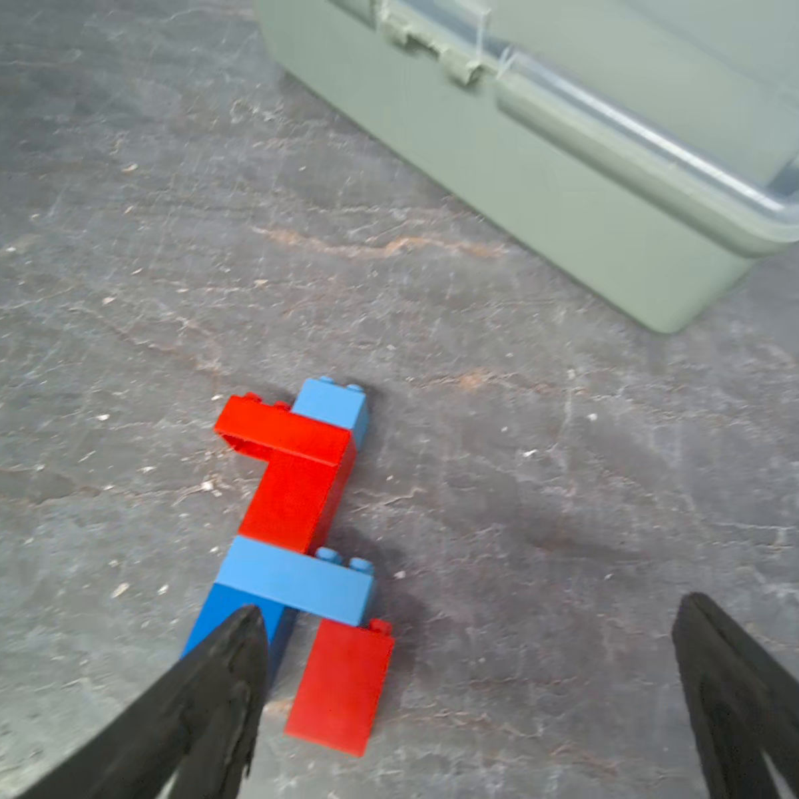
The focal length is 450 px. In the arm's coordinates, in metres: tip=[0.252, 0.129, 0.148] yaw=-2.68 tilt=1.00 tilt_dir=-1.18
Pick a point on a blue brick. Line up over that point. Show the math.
Blue brick: at (300, 580)
Spot straight below the gripper: (435, 658)
Gap right in the image ≈ -0.062 m
Gap up in the image ≈ 0.025 m
Image right, in the arm's axes = (cos(yaw), sin(yaw)) = (cos(-2.68), sin(-2.68)) = (-0.895, -0.445)
Image up, in the arm's axes = (-sin(yaw), cos(yaw)) = (0.445, -0.895)
Move = gap right × image right + gap up × image up = -0.062 × (-0.895, -0.445) + 0.025 × (0.445, -0.895) = (0.067, 0.005) m
Target = tip + move = (0.252, 0.129) + (0.067, 0.005) = (0.319, 0.134) m
Length of the move = √(0.067² + 0.005²) = 0.067 m
Lined up to begin with (within 0.02 m)? 0.067 ≥ 0.02, so no
